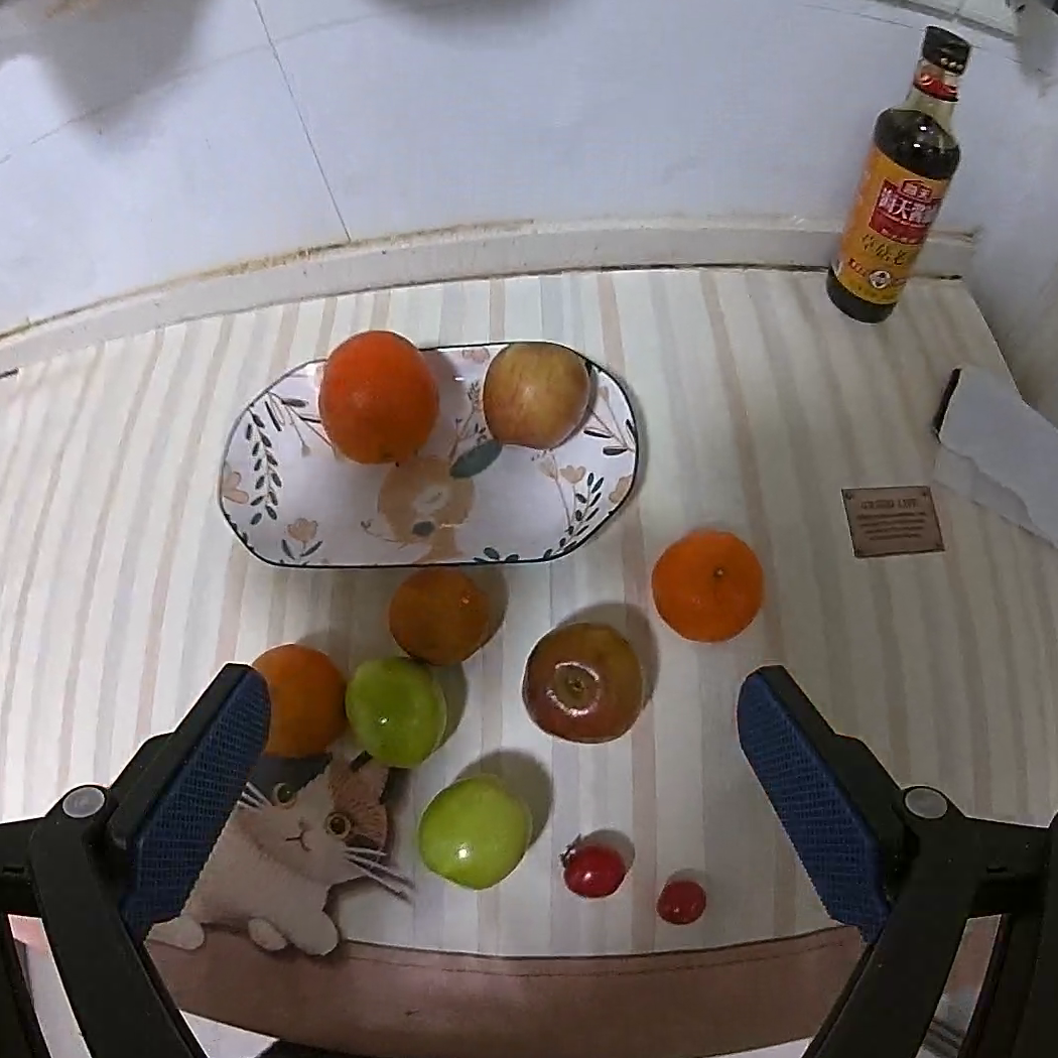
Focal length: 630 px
### Which side edge of the image, left or right, would the soy sauce bottle @ <898, 197> reach first if pushed sideways along the shortest route out? Return JSON.
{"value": "right"}

### Compared with the spot now at the image centre, does the floral oval plate @ <303, 509> slip out of the picture earlier or later when the camera turns right? Return JSON.
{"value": "earlier"}

### Would moving the gripper rightward in the image take it from the red-yellow apple @ <535, 394> toward the soy sauce bottle @ <898, 197>? Return JSON.
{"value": "yes"}

